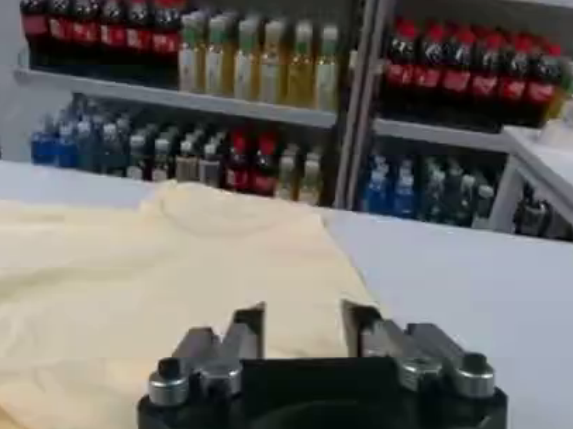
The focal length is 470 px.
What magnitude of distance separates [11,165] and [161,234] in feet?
0.778

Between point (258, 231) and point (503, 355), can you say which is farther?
point (258, 231)

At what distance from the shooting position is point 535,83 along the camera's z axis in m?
1.144

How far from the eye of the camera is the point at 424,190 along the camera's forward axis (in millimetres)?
1264

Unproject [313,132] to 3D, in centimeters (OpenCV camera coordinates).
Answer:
(8.2, -24.7, 142.1)

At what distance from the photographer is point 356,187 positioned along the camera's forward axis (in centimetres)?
119.3

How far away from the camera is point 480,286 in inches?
16.44

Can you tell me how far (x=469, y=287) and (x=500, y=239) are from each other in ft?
0.408

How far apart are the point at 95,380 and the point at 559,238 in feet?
4.286

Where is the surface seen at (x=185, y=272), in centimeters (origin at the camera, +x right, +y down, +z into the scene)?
(-8.4, 4.8, 38.6)

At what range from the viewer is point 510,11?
1.333 metres

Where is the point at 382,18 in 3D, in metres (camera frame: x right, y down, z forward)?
(0.209, -0.427, 1.016)

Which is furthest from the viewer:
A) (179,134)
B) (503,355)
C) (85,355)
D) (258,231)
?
(179,134)

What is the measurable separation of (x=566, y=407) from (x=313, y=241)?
24.4 centimetres

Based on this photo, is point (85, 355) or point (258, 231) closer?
point (85, 355)

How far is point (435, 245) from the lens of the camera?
477 millimetres

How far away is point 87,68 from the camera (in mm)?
1282

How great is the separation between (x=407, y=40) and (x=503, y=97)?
0.939 ft

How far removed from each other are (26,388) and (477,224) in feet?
4.001

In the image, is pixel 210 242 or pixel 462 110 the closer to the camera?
pixel 210 242

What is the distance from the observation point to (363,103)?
3.550ft

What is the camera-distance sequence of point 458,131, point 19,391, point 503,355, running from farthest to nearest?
point 458,131 > point 503,355 > point 19,391

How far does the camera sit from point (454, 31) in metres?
1.176
